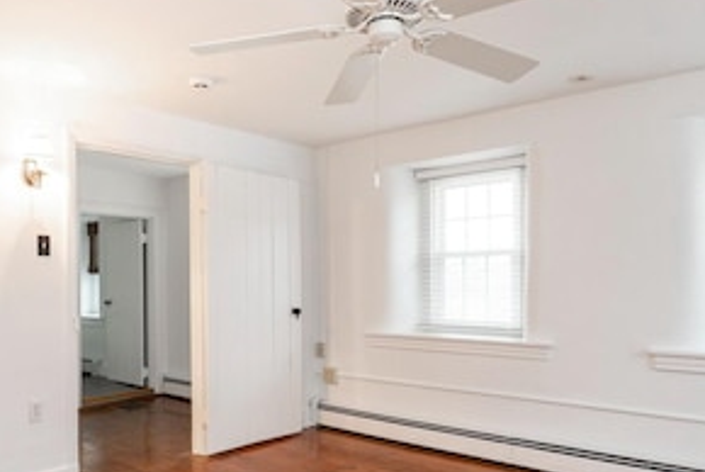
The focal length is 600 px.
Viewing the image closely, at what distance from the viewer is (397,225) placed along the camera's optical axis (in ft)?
16.0

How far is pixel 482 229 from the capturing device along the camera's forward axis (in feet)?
15.1

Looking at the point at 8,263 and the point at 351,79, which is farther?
the point at 8,263

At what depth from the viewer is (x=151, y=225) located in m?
6.52

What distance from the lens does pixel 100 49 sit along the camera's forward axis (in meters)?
2.94

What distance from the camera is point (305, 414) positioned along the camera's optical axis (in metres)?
4.90

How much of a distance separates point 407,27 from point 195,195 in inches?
102

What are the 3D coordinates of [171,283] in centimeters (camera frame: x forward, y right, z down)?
(645, -203, 55)

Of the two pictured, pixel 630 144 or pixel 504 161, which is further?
pixel 504 161

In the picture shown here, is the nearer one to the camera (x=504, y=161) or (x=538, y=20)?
(x=538, y=20)

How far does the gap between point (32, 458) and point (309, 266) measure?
2620 millimetres

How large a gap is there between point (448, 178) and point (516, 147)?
2.29 feet

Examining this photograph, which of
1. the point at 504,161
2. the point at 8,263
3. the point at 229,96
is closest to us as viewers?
the point at 8,263

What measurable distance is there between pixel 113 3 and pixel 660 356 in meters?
3.39

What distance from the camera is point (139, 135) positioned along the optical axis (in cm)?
385

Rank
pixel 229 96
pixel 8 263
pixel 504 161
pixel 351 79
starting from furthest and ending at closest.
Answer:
pixel 504 161 → pixel 229 96 → pixel 8 263 → pixel 351 79

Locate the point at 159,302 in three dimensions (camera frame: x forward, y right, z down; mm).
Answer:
(6429, -2168, 759)

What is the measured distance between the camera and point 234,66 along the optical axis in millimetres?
3209

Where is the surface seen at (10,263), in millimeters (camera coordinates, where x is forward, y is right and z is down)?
(3164, -1901, 162)

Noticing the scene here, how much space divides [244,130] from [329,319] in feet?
5.68

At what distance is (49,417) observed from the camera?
3246 mm

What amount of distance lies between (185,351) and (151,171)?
194 centimetres

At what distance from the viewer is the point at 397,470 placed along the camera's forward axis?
151 inches
